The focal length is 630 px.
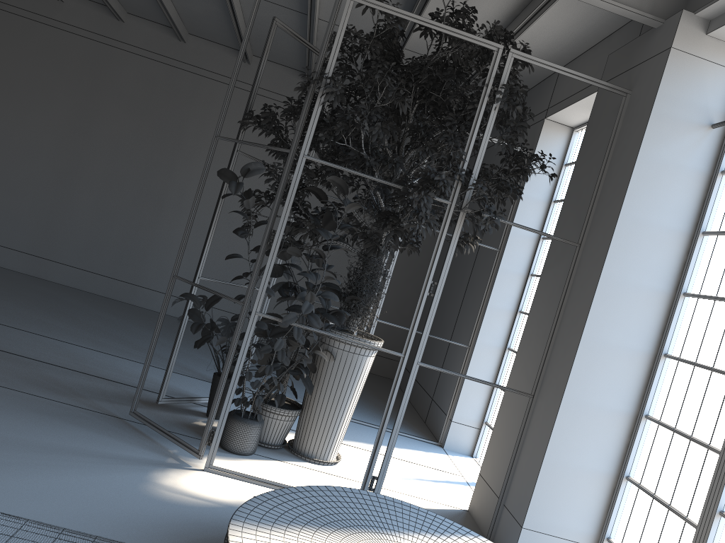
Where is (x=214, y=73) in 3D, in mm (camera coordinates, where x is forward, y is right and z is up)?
(9867, -2320, 3110)

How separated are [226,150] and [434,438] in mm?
5553

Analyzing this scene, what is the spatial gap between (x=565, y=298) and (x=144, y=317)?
6.61 meters

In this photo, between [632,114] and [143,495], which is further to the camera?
[632,114]

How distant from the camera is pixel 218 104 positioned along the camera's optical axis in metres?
9.89

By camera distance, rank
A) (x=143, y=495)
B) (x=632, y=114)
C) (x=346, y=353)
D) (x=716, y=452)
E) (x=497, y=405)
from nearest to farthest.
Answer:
(x=716, y=452)
(x=143, y=495)
(x=632, y=114)
(x=346, y=353)
(x=497, y=405)

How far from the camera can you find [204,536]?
340cm

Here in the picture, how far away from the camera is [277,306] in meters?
10.1

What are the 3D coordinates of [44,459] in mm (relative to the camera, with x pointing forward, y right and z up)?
(3735, -1889, -1118)

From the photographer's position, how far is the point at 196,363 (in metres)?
7.28

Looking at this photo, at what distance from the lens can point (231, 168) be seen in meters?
5.20

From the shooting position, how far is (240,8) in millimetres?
7894

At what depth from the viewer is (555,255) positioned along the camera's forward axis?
16.2 feet

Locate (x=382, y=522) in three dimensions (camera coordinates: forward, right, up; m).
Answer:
(3.36, 0.11, -1.34)

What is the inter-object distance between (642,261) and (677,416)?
100 centimetres

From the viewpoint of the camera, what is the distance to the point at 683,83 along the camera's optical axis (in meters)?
4.11

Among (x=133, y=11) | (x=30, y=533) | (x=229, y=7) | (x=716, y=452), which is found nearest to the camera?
(x=30, y=533)

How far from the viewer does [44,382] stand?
5.06 m

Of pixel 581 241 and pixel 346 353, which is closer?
pixel 581 241

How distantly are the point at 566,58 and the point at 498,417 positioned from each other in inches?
150

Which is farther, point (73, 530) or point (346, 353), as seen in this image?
point (346, 353)

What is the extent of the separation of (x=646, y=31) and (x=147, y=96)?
24.3 ft

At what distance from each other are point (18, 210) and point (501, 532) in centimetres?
864
